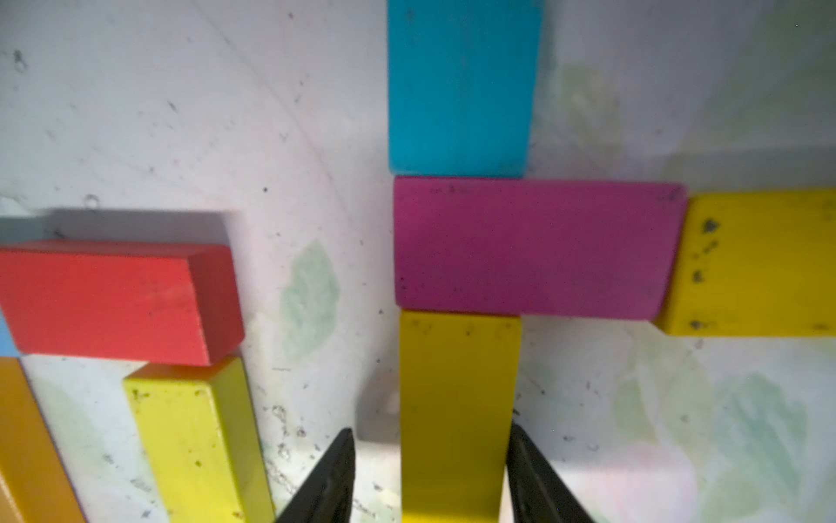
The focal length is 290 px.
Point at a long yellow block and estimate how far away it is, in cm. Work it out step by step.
Pixel: (459, 399)
Edge pixels: (400, 416), (510, 419)
Size in pixels = √((510 − 400)² + (419 − 416)²) = 110 px
Physical size ≈ 2.9 cm
Depth = focal length × physical size ÷ size in pixels = 290 × 2.9 ÷ 110 = 7.6 cm
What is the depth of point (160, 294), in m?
0.076
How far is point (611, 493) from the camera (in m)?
0.097
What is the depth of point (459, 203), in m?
0.064
